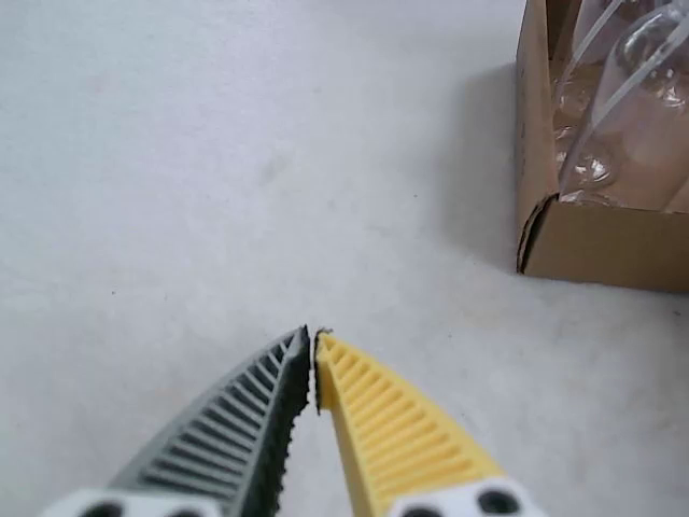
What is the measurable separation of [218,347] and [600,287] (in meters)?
0.160

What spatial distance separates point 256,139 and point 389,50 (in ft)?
0.348

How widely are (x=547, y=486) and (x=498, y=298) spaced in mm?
71

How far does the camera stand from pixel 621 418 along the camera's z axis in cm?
17.0

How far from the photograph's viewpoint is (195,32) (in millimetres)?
352

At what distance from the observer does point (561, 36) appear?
0.280m

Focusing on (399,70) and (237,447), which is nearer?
(237,447)

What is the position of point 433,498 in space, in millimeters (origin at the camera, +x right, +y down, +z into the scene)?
(14, 38, 78)

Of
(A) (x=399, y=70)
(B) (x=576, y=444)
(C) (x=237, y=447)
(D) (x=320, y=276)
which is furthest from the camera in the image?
(A) (x=399, y=70)

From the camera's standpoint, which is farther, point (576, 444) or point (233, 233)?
point (233, 233)

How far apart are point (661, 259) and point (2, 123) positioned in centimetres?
38.2

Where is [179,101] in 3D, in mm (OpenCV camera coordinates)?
(-105, -100, 307)

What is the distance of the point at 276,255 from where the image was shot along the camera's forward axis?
0.750 ft

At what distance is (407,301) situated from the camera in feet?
0.676

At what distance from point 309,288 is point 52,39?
1.063 feet

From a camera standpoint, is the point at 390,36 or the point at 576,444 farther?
the point at 390,36

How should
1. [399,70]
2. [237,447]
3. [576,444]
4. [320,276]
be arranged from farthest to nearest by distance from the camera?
[399,70] → [320,276] → [576,444] → [237,447]

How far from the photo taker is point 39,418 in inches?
7.80

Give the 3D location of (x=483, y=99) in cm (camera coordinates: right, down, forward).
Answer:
(7.7, -8.9, 27.1)

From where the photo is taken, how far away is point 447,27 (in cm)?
31.4

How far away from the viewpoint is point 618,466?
0.162 metres

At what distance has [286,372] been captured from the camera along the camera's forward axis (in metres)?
0.112

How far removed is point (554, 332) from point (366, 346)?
7.4cm
